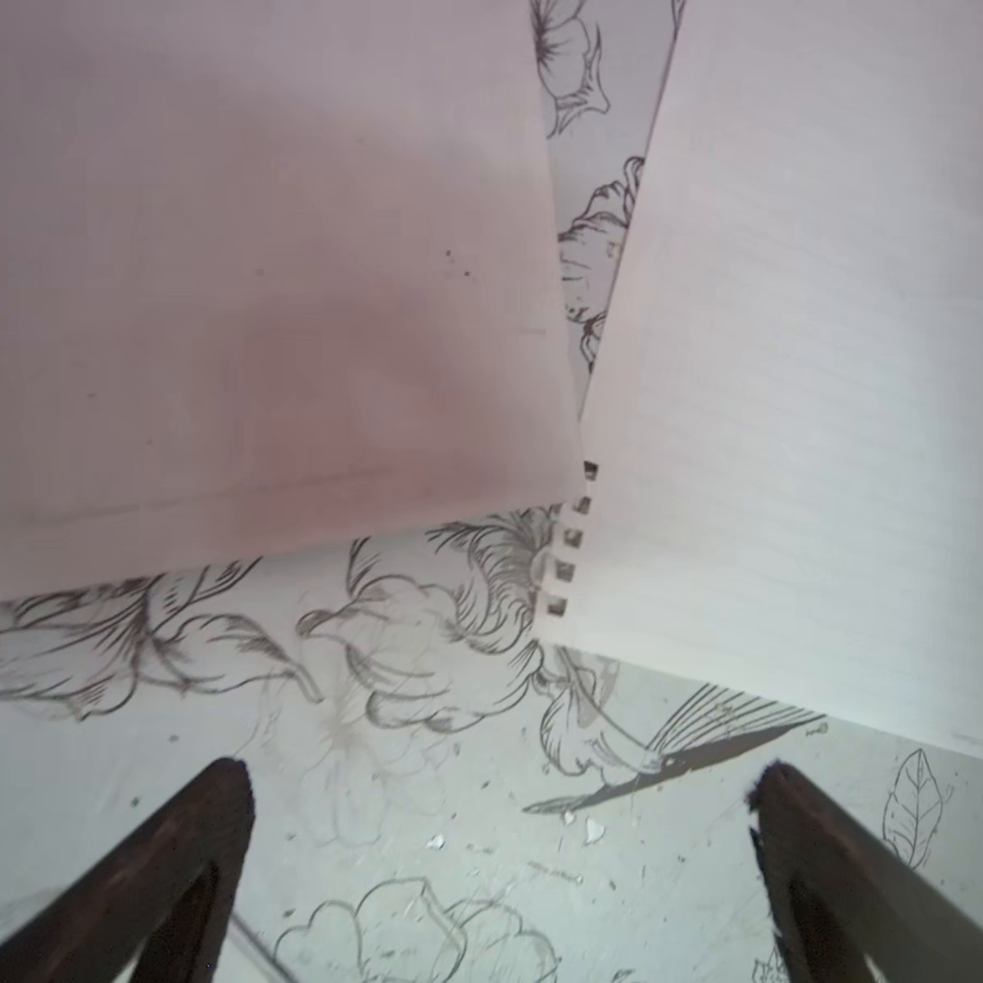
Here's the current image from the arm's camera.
[INFO] the page located at x=868, y=370 distance (gripper tips): 18.6cm.
